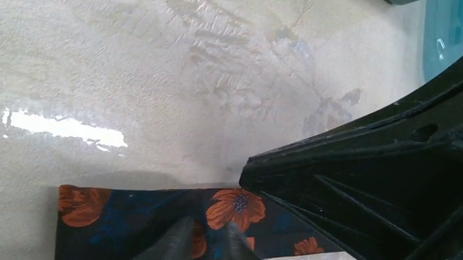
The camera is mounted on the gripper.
(1) Compared with the jaws, is the fabric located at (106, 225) on the left or the right?
Solution: left
